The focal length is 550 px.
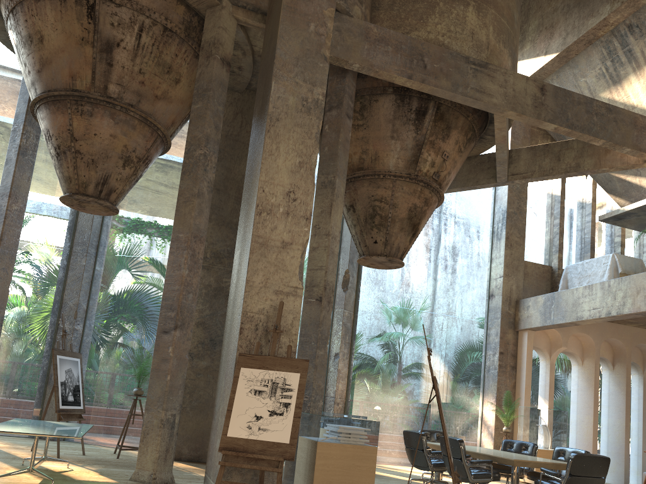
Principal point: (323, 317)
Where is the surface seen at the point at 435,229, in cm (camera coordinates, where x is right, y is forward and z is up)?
(1135, 5589, 886)

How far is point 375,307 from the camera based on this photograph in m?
53.3

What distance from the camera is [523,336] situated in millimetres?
12786

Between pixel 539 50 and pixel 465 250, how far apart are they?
147 ft

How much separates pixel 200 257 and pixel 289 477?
308cm

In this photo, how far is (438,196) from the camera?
9.45 m

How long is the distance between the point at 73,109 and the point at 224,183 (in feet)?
8.57

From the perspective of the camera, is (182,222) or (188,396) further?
(188,396)

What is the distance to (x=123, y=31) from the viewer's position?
7317 millimetres

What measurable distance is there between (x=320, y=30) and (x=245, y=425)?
14.8 feet

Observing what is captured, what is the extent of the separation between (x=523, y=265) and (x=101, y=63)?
9934 mm

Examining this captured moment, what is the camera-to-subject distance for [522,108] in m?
8.27

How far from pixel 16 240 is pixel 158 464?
5.05 m

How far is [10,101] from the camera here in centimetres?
4181

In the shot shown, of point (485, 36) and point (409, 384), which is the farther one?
point (409, 384)

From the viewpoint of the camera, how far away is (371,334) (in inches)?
2043

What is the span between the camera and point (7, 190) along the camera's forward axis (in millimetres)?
9097

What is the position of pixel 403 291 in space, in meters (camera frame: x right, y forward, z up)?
(7.76, 53.48, 2.45)

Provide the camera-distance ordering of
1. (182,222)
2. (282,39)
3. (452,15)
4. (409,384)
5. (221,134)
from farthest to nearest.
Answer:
(409,384)
(221,134)
(452,15)
(182,222)
(282,39)

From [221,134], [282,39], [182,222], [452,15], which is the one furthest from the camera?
[221,134]

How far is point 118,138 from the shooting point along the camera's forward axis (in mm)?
7761

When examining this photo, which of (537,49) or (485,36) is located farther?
(537,49)

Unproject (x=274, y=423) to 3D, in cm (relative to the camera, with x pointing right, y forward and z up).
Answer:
(-44, 503, -97)
